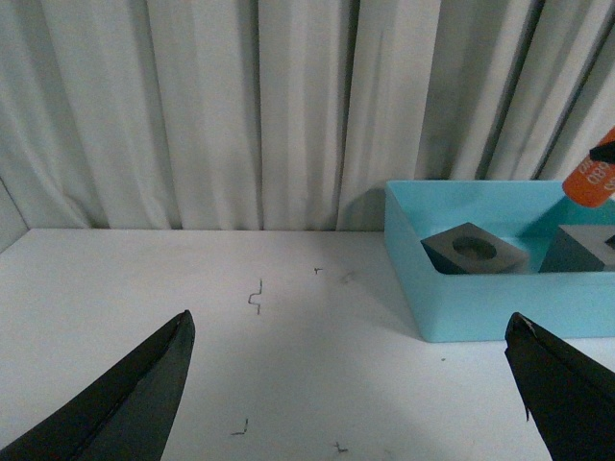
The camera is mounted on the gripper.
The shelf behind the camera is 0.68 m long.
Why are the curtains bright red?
They aren't red; they're pale grey.

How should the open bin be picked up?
Grip a side wall and keep it level.

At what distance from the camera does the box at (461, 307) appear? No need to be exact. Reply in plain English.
Depth: 0.40 metres.

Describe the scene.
A pale tabletop stands in front of a light grey curtain. On the right is an open light-blue bin holding grey blocks, with an orange object above it at the photo's edge. Two dark gripper fingers reach in from the bottom.

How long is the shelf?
0.68 m

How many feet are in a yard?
There are 3 feet in a yard.

